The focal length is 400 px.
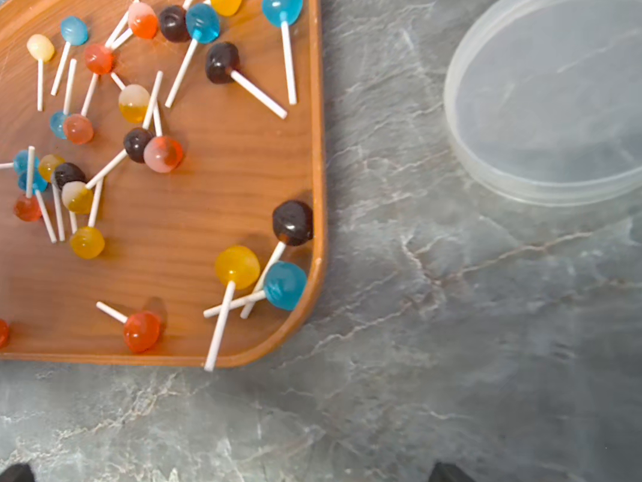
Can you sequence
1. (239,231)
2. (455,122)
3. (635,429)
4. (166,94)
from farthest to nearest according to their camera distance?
(166,94), (239,231), (455,122), (635,429)

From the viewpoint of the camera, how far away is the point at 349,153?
14.3 centimetres

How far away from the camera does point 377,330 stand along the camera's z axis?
12.6 cm

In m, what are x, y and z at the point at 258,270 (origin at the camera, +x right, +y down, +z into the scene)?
(-0.022, 0.009, 0.136)

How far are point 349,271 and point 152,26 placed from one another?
148 mm

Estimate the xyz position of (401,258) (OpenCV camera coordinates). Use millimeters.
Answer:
(22, 5, 129)

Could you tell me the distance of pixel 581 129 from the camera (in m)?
0.12

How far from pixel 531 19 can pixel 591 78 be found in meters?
0.02

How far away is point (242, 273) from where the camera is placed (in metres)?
0.13

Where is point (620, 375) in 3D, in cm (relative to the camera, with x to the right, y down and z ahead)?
(6.5, 2.9, 10.8)

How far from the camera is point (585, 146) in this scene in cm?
12.1

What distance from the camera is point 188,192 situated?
0.16 m

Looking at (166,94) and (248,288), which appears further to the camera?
(166,94)

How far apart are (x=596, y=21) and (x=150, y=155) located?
0.14 m

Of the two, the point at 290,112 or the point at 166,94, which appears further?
the point at 166,94

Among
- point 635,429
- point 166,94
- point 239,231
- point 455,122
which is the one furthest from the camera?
point 166,94

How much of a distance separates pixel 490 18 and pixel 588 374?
92mm

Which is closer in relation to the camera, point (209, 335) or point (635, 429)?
point (635, 429)

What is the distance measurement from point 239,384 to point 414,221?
0.07 m

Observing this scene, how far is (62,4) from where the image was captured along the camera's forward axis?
232 millimetres

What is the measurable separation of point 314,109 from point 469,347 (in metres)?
0.08

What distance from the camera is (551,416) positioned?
0.359 ft

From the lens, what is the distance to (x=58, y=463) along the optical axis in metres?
0.16
